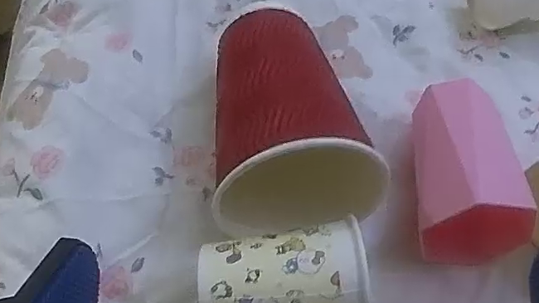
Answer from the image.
Q: To check whether a tray fits between them, you run a ruler from the pink faceted cup at column 463, row 173 toward the red ribbed cup at column 285, row 115. Which way in the picture does it point, left or right?
A: left
Q: Someone faces the lens and wants the cartoon-print cup at column 285, row 298. Starting from the pink faceted cup at column 463, row 173, which way should they reach, their right or left?
A: right
